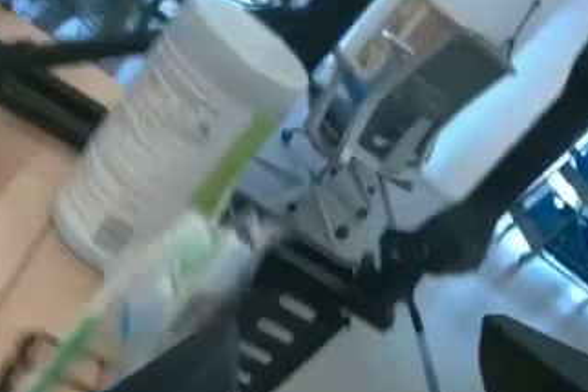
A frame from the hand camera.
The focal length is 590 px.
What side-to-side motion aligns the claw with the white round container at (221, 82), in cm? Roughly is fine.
Estimate: 7cm to the left.

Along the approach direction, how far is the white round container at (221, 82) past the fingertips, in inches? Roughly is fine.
Close to 12in.

